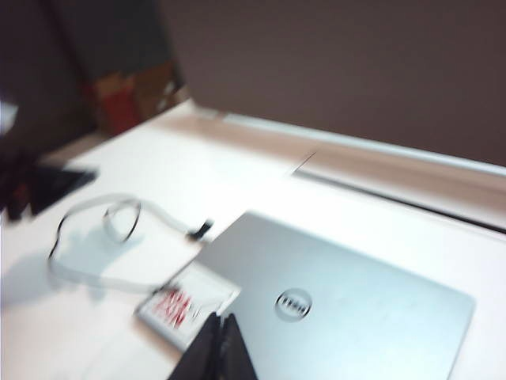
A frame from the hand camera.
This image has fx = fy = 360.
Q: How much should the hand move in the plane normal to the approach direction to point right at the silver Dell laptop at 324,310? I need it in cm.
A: Right: 7.9 cm, down: 24.3 cm.
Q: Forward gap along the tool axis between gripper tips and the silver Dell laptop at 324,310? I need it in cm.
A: 21.0 cm.
